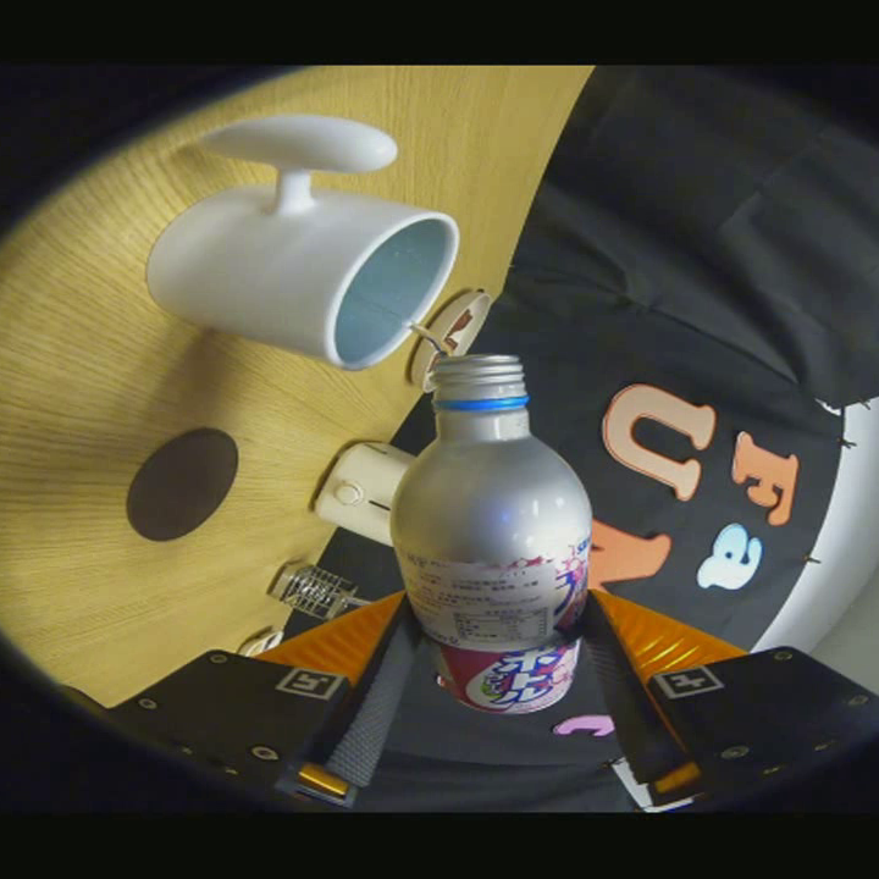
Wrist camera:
need width of the capless silver bottle
In inches, please. Just the number.
2.3
Range to the white cup? In inches, please. Just the number.
3.4
Tell me the distance between the camera and the capless silver bottle. In inches, please. Just the number.
3.9
how far the white cup near (297, 275) from the capless silver bottle near (492, 525)
In inches, please. Just the number.
3.6
